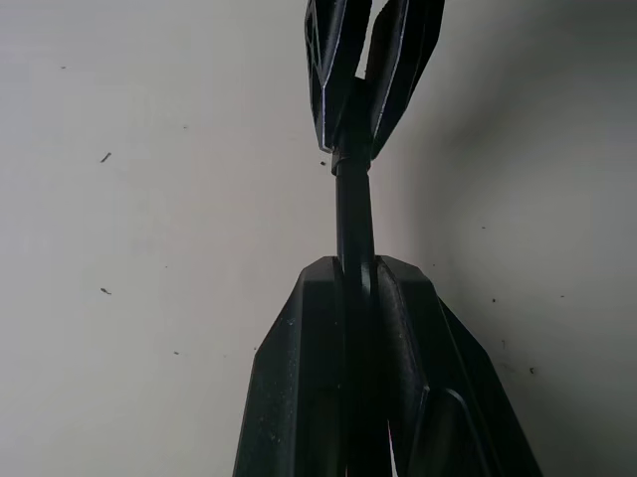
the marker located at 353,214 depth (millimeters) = 100
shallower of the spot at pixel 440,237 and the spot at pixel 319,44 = spot at pixel 319,44
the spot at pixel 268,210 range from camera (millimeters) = 136
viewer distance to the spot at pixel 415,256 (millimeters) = 125
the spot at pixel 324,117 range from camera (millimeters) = 105
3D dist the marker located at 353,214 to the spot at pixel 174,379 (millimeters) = 67
